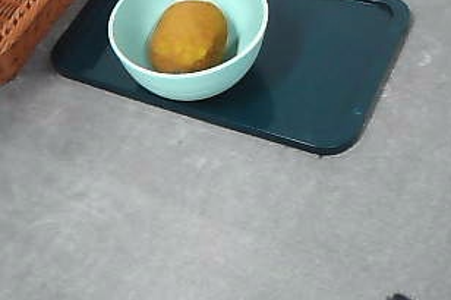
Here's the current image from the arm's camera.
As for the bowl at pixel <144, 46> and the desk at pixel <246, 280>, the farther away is the bowl.
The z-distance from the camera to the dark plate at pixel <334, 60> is 51.5 cm.
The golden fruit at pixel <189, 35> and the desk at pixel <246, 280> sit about 18.6 cm from each other.
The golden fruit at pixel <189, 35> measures 5.8 cm across.
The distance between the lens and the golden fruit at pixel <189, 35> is 49.3 cm.
